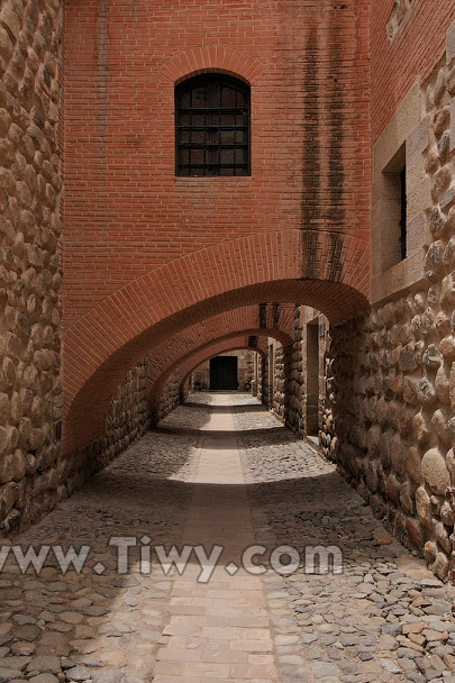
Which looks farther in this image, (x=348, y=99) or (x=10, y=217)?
(x=348, y=99)

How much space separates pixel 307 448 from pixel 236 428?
488cm

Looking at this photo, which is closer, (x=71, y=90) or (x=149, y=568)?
(x=149, y=568)

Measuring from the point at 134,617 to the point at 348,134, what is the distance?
4474 mm

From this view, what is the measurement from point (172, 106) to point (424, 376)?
3.60 meters

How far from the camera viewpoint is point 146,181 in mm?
5649

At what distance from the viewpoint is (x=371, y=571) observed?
3.90 meters

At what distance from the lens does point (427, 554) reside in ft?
12.4

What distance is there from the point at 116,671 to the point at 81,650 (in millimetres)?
253

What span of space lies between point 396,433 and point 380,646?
1995 mm

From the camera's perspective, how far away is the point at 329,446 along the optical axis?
8025 millimetres

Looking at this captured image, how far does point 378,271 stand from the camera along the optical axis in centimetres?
521

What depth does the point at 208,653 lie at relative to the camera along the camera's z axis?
2907 mm

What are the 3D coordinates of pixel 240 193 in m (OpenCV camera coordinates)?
(0.13, -1.42, 5.59)

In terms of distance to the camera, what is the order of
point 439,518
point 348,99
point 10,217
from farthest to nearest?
point 348,99, point 10,217, point 439,518

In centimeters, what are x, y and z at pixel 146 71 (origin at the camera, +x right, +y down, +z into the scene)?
(-79, -263, 566)

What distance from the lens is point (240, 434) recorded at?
13237 millimetres

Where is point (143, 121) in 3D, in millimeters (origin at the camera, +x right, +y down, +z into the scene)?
(-819, -2136, 5668)

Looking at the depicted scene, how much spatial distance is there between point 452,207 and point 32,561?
11.3 ft

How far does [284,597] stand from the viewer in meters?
3.58

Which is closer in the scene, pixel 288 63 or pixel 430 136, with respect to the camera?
pixel 430 136

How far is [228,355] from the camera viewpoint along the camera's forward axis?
115 feet

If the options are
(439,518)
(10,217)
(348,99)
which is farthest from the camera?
(348,99)
